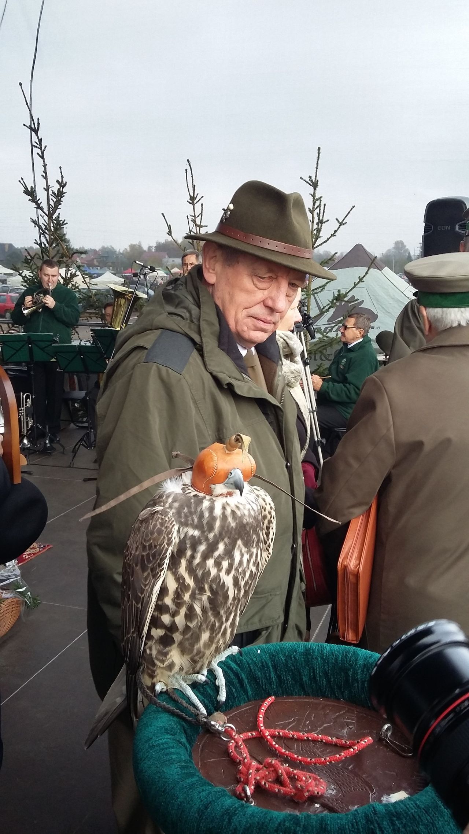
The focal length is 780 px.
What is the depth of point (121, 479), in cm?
132.1
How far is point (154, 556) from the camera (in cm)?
115.5
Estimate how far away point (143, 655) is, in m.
1.202
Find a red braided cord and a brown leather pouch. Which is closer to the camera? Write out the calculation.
Red braided cord: at (280, 771), depth ≈ 105.1 cm
Brown leather pouch: at (355, 575), depth ≈ 171.7 cm
Compare the depths: 105.1 < 171.7
Closer: red braided cord
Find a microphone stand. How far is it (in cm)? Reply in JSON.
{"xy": [310, 385], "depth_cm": 349.9}
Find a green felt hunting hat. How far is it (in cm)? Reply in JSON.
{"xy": [267, 228], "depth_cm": 150.9}
